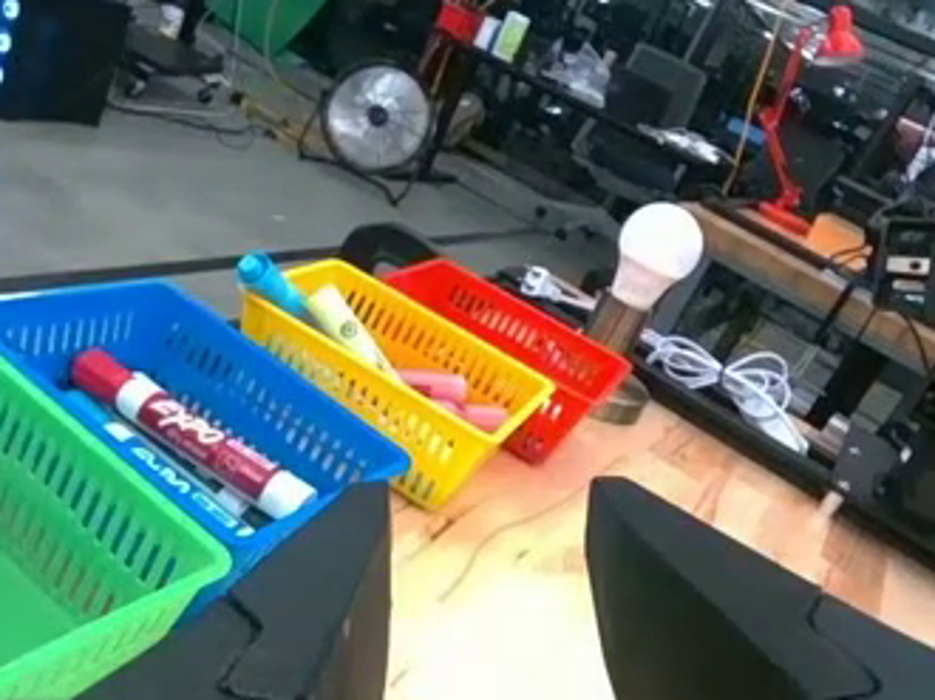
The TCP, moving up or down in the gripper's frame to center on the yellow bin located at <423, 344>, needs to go 11.6 cm down.
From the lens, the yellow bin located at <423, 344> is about 53.7 cm away.
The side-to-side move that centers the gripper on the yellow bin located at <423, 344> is 0.6 cm left.
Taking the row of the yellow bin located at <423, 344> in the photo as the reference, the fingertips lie below it.
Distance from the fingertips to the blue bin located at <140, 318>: 33.2 cm.
